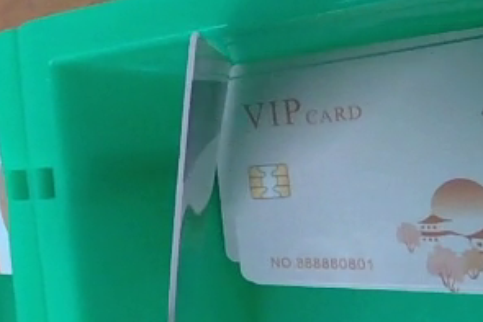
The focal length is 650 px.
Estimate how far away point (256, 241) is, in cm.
17.0
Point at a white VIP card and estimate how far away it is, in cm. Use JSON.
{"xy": [454, 164], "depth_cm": 14.0}
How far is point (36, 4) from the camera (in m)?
0.246
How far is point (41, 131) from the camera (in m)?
0.137
